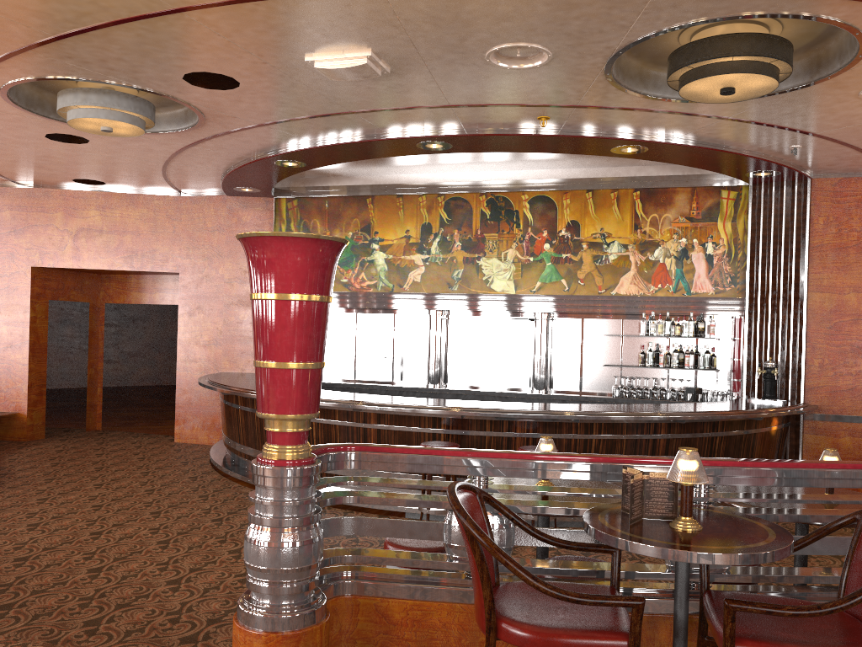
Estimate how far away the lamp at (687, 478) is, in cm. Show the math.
Endpoints: (687, 447), (687, 533)
Actual size ≈ 27.1 cm
Apparent size = 533 - 447 = 86 px
Focal length ≈ 750 px
Depth = focal length · actual size / apparent size = 750 · 27.1 / 86 = 236.3 cm
